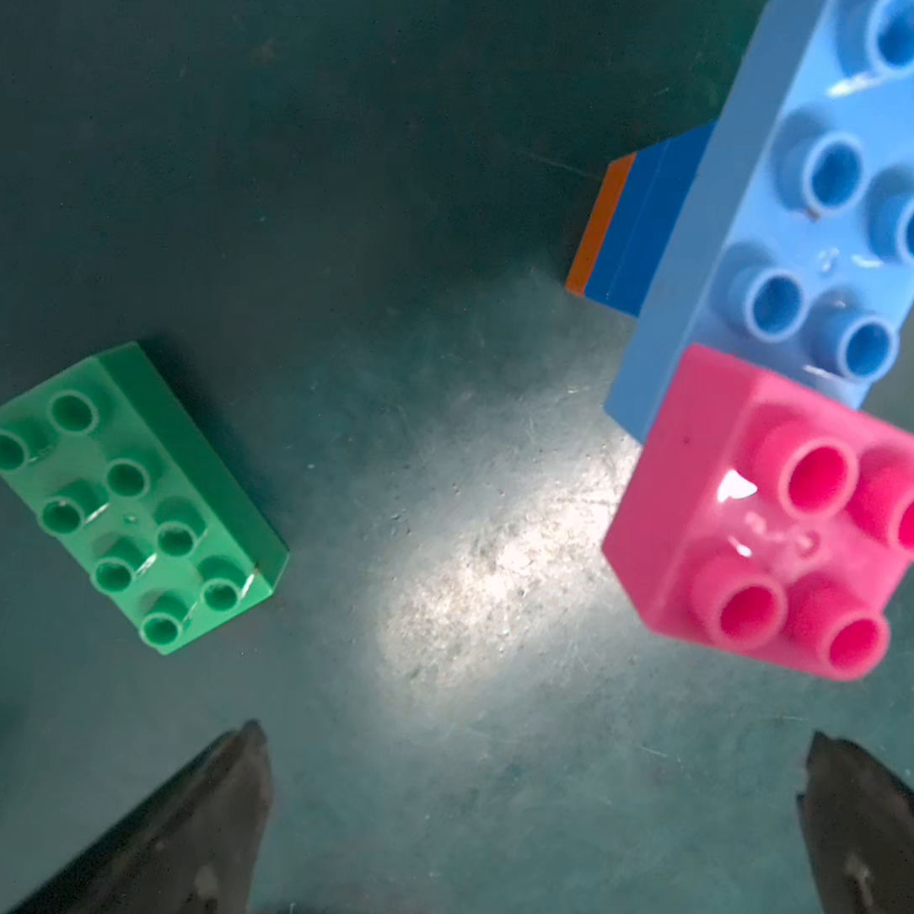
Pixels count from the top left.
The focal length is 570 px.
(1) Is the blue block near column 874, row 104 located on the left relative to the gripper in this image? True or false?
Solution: False
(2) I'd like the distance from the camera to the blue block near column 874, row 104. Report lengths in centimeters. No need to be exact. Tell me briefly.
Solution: About 7 centimetres.
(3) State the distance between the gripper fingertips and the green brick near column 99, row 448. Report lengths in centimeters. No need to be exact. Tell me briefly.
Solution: My estimate: 11 centimetres.
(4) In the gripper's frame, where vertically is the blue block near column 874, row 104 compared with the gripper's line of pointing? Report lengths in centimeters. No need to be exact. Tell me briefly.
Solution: Jog 9 centimetres up.
